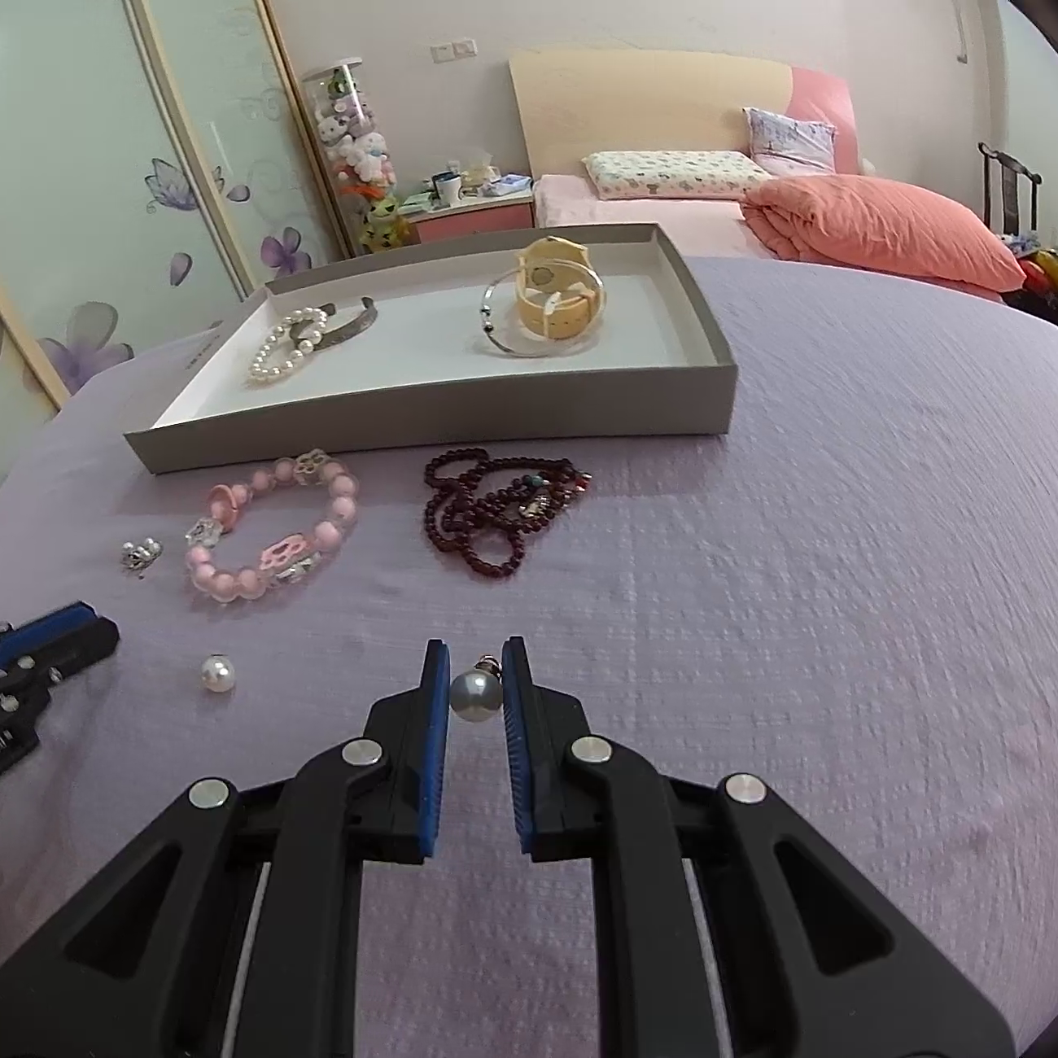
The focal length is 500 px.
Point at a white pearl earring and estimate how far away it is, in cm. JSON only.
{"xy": [216, 673], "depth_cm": 15.9}
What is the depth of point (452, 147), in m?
1.653
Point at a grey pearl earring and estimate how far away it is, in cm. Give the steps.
Location: (474, 692)
Opposite edges: (476, 662), (476, 722)
Apparent size = 722 − 662 = 60 px
True size ≈ 1.5 cm
Distance from the camera = focal length × true size ÷ apparent size = 500 × 1.5 ÷ 60 = 12.5 cm
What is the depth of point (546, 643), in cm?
15.4
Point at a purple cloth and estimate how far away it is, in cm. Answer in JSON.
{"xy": [802, 570], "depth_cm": 14.7}
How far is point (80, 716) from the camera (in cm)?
16.5
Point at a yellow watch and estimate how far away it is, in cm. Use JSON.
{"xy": [553, 290], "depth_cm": 27.6}
